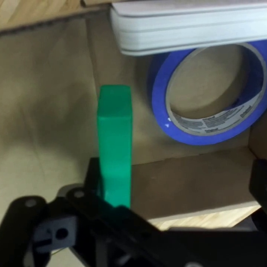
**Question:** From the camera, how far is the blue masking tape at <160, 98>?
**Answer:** 21.1 centimeters.

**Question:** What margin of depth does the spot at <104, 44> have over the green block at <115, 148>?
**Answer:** 7.2 centimeters.

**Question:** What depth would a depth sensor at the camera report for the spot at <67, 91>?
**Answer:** 14.3 centimeters.

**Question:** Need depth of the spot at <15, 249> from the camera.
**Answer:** 8.3 centimeters.

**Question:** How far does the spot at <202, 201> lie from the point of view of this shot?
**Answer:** 23.6 centimeters.

